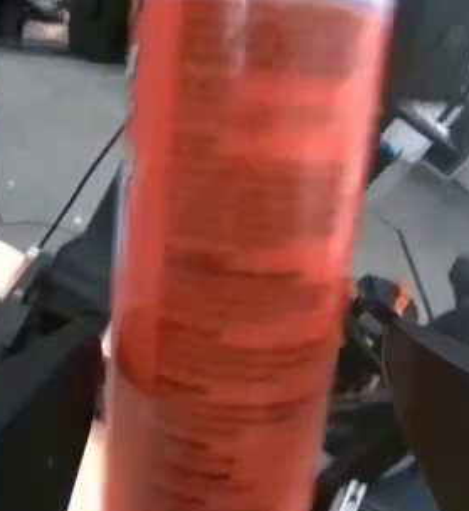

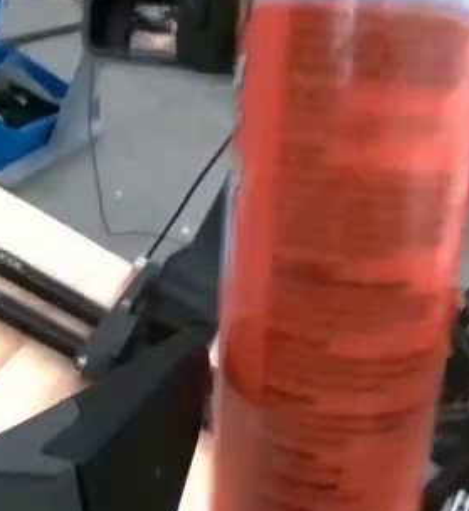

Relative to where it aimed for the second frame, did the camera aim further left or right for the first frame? Right
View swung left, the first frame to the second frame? Yes
